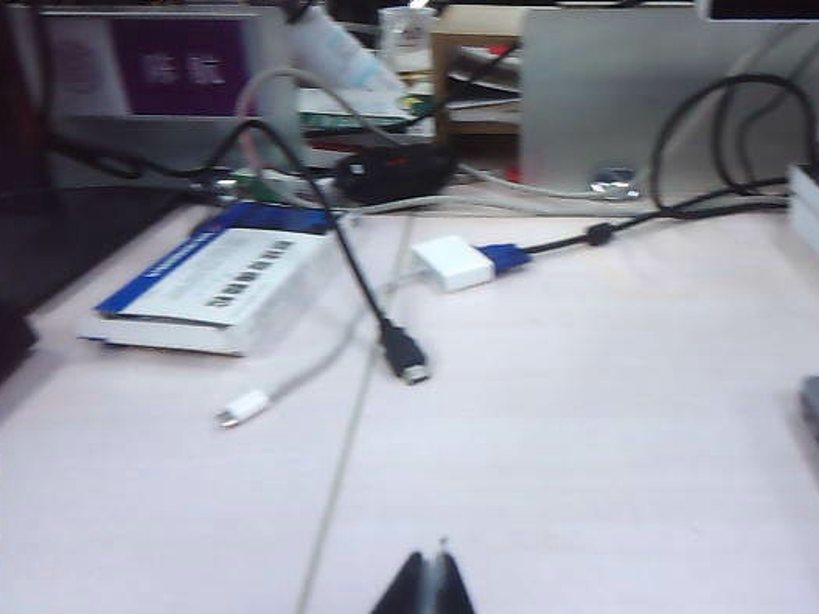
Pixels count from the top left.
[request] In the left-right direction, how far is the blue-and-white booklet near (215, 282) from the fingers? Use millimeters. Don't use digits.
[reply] left: one hundred seventy-nine millimetres
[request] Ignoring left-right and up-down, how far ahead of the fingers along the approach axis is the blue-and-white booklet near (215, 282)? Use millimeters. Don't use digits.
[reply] three hundred forty-one millimetres
